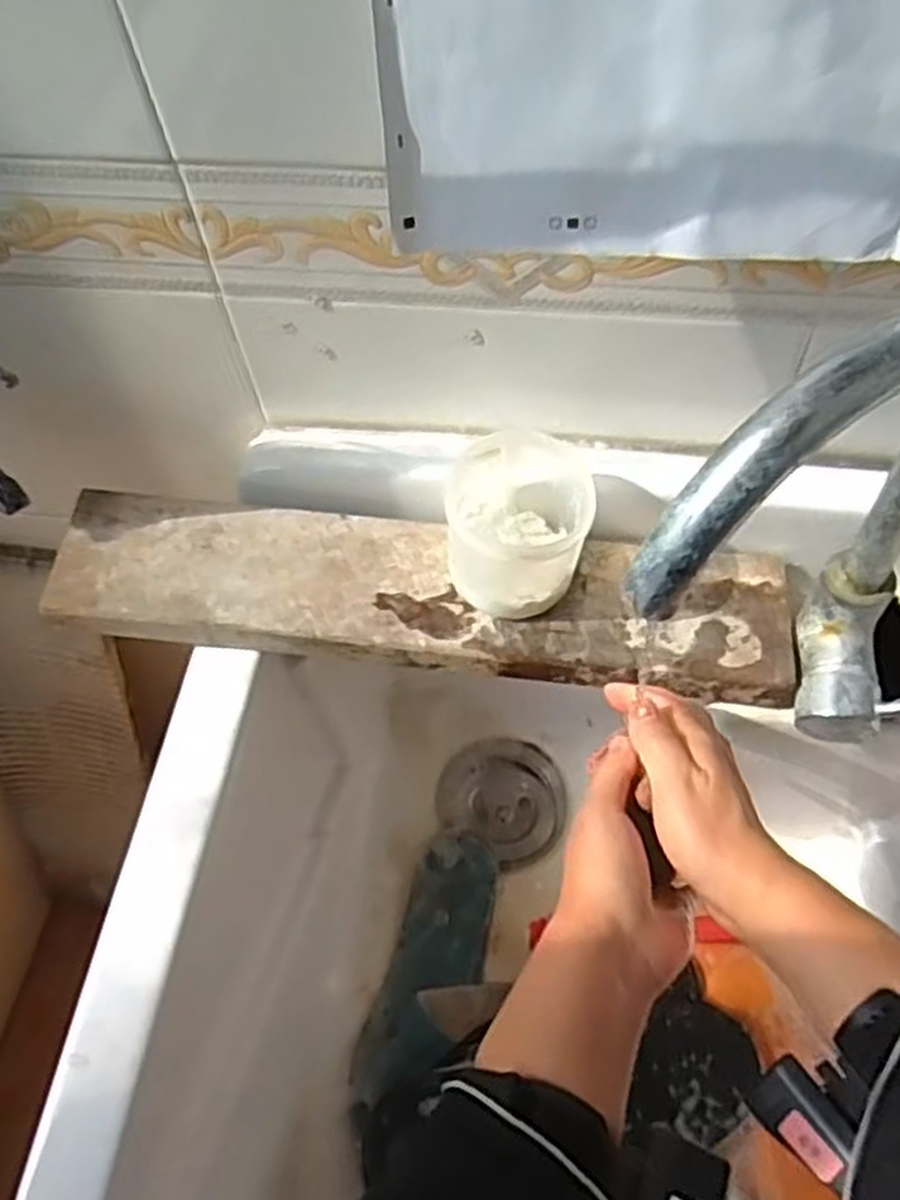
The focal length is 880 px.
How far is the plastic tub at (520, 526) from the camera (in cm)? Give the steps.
Opposite edges: (520, 432), (520, 620)
Physical size ≈ 11.6 cm
Size in the image = 620 - 432 = 188 px
Distance from the camera = focal length · physical size / size in the image = 880 · 11.6 / 188 = 54.3 cm
